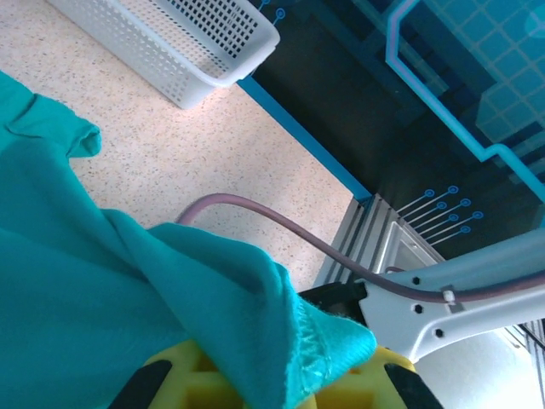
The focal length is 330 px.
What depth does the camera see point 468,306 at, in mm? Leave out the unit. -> 207
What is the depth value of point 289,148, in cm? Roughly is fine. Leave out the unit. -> 63
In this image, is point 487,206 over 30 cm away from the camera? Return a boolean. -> true
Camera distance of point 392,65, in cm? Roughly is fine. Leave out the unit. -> 56
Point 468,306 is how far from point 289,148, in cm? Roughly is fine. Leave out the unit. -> 46
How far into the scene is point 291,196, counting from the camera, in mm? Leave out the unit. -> 568
